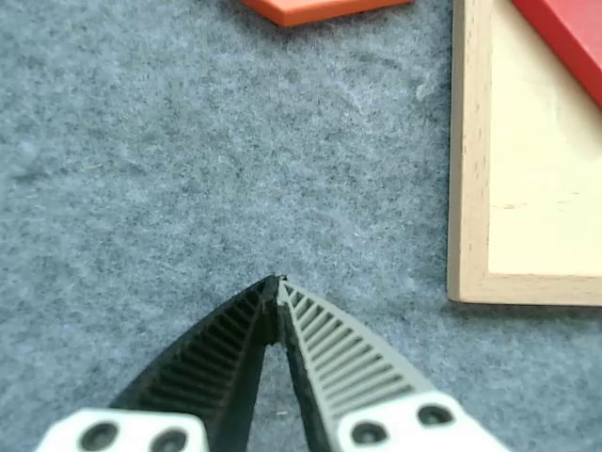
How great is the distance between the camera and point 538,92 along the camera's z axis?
0.457 ft

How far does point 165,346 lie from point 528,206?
0.121 m

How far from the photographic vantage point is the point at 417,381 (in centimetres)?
8.4

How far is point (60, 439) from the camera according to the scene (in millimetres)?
68

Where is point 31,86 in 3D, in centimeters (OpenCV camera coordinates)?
(-8.0, -4.1, 12.6)

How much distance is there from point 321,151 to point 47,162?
81 millimetres

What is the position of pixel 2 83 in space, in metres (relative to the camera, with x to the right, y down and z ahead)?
(-0.088, -0.042, 0.125)

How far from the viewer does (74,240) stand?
12.5cm

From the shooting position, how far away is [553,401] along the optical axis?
0.137 m

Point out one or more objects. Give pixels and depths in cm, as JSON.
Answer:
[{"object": "tray", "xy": [468, 169], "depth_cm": 12.9}]

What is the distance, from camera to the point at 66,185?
12.6 centimetres

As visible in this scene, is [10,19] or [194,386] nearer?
[194,386]

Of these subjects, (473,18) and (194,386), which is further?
(473,18)

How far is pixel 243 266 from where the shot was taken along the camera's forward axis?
130 millimetres

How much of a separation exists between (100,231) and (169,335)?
0.037m

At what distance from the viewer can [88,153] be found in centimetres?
12.7

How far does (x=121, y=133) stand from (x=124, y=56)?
0.078ft
